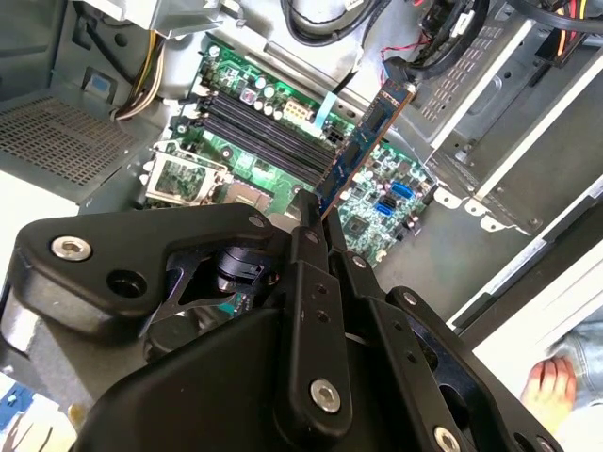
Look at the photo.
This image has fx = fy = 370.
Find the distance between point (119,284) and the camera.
About 0.071 m.

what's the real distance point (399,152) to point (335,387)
Best guess: 0.305 m.

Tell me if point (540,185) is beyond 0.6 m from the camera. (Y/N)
N.

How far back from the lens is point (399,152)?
I'd estimate 0.343 m.

